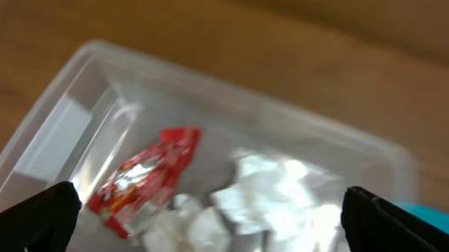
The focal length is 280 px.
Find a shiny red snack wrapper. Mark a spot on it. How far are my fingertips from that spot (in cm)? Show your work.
Where the fingertips would meet: at (208, 197), depth: about 9.5 cm
Shiny red snack wrapper: at (135, 193), depth: about 29.0 cm
Forward = object depth - fingertip depth = 29.0 - 9.5 = 19.5 cm
Right of the fingertips: about -7.8 cm
Down from the fingertips: about 6.5 cm
Straight-line distance = sqrt(forward^2 + right^2 + down^2) = sqrt(19.5^2 + (-7.8)^2 + 6.5^2) = 22.0 cm
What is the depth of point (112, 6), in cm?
43.4
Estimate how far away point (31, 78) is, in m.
0.383
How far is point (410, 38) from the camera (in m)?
0.365
